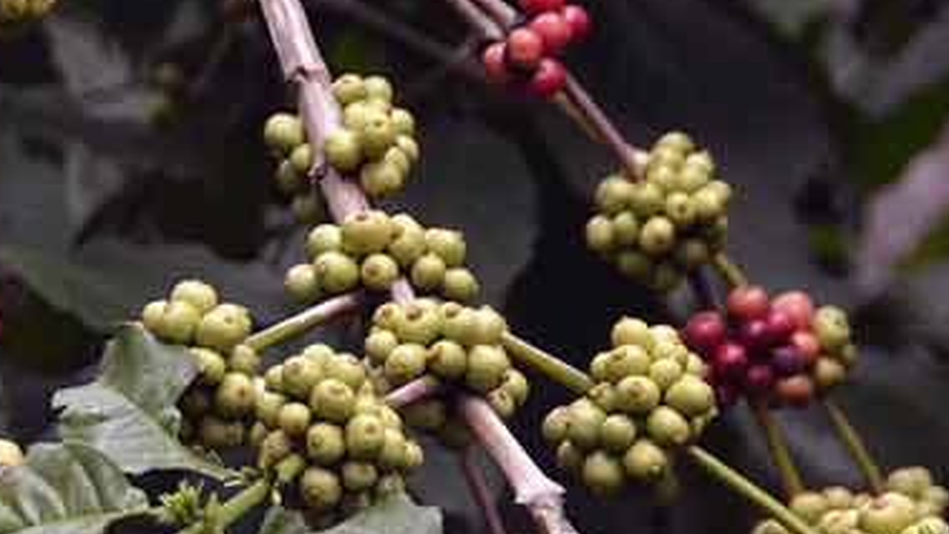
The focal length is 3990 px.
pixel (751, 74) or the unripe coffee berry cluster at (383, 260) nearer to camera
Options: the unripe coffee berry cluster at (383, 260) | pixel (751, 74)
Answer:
the unripe coffee berry cluster at (383, 260)
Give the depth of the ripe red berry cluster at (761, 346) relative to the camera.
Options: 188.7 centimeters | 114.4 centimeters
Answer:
114.4 centimeters
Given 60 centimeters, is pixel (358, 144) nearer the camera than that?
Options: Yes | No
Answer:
No
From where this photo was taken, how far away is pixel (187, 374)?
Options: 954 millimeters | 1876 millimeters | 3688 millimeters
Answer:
954 millimeters
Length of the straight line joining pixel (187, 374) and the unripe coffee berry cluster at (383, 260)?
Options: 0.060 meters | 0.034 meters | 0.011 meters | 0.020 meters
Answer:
0.060 meters
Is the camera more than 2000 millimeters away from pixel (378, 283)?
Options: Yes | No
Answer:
No
